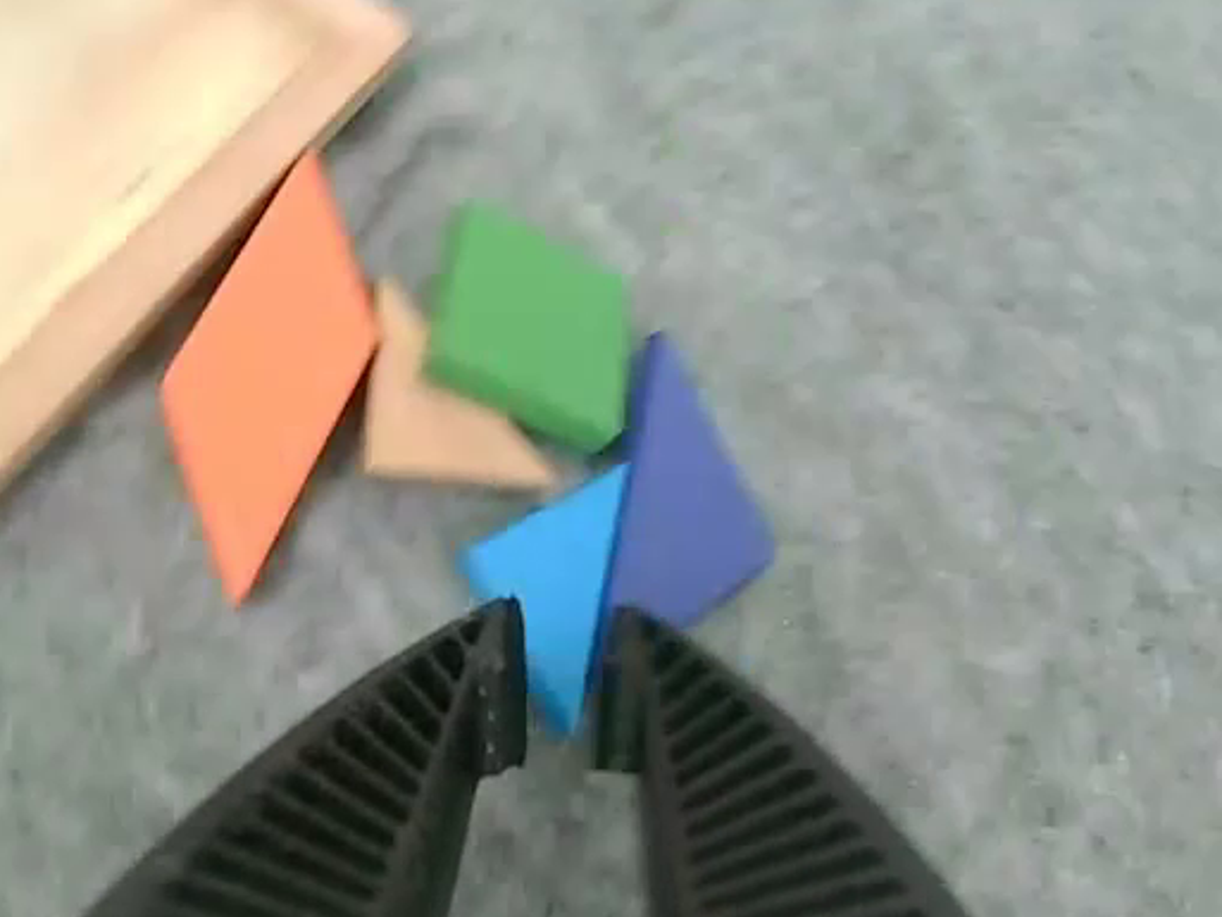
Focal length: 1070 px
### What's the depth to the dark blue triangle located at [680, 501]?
Around 19.2 centimeters

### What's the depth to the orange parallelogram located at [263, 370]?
Around 16.5 centimeters

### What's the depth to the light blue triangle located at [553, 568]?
Around 17.8 centimeters

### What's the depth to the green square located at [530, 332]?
Around 18.3 centimeters

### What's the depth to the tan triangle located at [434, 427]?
Around 17.7 centimeters

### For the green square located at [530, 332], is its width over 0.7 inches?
Yes

